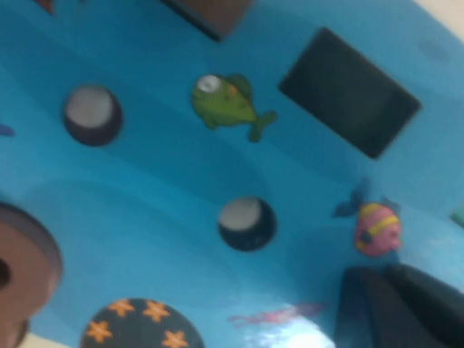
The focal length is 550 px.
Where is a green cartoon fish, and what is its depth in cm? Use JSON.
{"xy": [221, 99], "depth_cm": 11.9}
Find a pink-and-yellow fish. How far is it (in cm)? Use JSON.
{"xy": [378, 230], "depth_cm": 12.6}
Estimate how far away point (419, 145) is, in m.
0.12
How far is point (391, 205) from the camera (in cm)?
12.4
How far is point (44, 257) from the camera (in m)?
0.12
